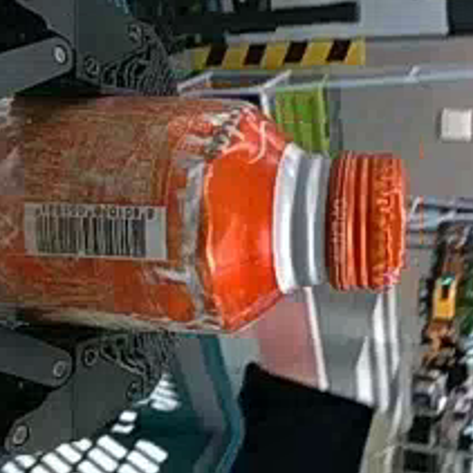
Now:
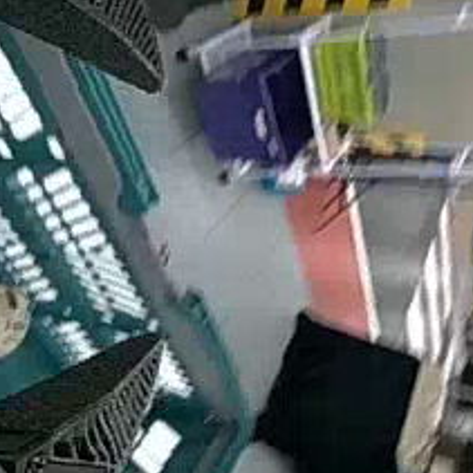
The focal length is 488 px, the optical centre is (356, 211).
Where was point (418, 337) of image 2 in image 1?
[366, 388]
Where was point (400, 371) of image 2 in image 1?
[351, 419]
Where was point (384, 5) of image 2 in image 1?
[340, 63]
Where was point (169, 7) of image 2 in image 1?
hidden
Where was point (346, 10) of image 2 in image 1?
[304, 64]
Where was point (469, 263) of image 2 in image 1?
[416, 314]
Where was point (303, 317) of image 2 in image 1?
[253, 366]
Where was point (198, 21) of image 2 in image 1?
hidden
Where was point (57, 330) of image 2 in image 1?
hidden
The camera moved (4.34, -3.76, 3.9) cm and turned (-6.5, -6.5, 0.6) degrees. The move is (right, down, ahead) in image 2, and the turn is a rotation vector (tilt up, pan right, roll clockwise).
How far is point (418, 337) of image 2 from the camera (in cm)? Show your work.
Same point in image 1: (366, 388)
Lens distortion: small
Corrected for the turn = (366, 388) rotated by (6.5, 6.5, -0.6) degrees = (422, 328)
Parallax in y = 328 - 337 = -9 px, too small to triangulate
Depth ≈ 500.1 cm
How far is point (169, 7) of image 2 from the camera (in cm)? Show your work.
Same point in image 1: hidden, so can't triangulate
Depth ≈ 176.3 cm
